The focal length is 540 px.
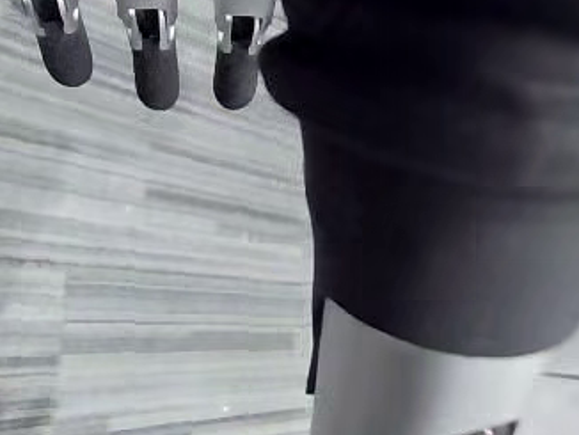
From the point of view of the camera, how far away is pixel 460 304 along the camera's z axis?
0.219ft

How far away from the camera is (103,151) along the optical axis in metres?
0.649

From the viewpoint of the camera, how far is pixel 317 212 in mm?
74

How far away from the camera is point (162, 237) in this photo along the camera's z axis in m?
0.703

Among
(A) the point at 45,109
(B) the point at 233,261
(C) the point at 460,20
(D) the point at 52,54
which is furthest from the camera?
(B) the point at 233,261

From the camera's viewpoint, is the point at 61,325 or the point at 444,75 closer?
the point at 444,75

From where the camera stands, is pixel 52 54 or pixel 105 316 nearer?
pixel 52 54

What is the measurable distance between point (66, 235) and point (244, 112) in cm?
32.2

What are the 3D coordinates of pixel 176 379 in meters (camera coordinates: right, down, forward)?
(-0.150, 0.211, 0.713)

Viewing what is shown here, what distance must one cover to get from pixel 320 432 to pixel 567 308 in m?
0.042

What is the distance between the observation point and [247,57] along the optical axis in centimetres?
15.3

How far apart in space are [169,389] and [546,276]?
699 millimetres

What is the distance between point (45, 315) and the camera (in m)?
0.597

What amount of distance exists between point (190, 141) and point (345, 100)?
697 mm

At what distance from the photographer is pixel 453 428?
75mm

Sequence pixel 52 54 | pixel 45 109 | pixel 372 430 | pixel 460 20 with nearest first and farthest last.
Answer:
pixel 460 20, pixel 372 430, pixel 52 54, pixel 45 109

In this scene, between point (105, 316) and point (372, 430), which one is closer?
point (372, 430)

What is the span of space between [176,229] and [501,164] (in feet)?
2.248

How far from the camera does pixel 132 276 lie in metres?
0.671

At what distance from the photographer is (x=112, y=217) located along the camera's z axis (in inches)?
25.80

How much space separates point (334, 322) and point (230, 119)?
28.74 inches

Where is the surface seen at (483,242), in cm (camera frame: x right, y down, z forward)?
(2.2, 0.3, 6.2)

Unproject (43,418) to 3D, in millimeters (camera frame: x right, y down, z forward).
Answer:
(-271, 219, 593)
